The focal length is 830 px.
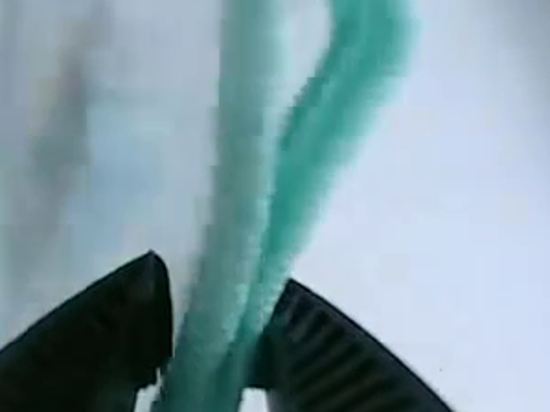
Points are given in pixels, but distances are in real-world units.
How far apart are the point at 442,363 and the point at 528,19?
20.7cm

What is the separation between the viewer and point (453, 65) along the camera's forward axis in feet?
1.475

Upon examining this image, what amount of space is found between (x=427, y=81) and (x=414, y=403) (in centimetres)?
35.5

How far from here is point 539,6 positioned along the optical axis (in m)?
0.488

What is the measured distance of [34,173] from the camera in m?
0.308

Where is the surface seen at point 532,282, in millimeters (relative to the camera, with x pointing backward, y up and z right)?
(-454, -41, 138)

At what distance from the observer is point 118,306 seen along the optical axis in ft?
0.400

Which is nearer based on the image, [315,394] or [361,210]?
[315,394]

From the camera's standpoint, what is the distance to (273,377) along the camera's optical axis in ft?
0.375

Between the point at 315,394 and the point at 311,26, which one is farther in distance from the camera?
the point at 311,26

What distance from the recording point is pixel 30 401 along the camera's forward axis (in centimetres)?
9.9

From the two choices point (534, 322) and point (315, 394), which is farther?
point (534, 322)

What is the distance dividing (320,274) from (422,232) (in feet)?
0.212

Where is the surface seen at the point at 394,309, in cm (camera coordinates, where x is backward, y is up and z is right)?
(-41.0, -5.1, 5.8)

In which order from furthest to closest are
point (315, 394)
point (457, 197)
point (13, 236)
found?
point (457, 197), point (13, 236), point (315, 394)

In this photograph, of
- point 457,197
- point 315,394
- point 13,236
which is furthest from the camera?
point 457,197

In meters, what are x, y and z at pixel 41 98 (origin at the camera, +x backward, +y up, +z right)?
(-0.317, 0.042, -0.090)

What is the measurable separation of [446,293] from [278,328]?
319mm

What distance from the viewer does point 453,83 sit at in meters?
0.448

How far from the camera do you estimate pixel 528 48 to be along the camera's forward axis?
479 mm

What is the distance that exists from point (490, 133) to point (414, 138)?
0.052 m

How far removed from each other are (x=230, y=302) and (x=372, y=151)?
0.299 m

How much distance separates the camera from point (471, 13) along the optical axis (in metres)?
0.462
